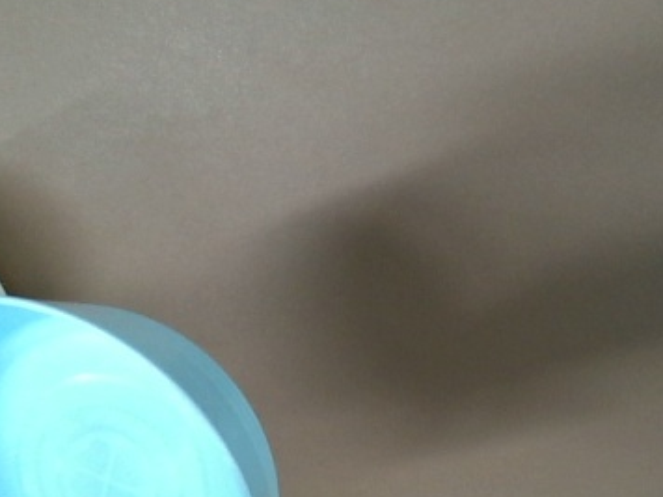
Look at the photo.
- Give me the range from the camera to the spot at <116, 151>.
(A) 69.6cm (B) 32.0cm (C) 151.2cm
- (B) 32.0cm
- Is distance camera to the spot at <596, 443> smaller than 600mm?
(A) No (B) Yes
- (B) Yes
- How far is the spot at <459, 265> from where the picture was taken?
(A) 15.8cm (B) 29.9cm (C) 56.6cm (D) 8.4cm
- (B) 29.9cm
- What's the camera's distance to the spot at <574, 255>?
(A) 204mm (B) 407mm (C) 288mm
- (C) 288mm
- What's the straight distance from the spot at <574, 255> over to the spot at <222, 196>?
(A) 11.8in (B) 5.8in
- (B) 5.8in
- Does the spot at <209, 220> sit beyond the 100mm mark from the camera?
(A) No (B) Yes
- (B) Yes
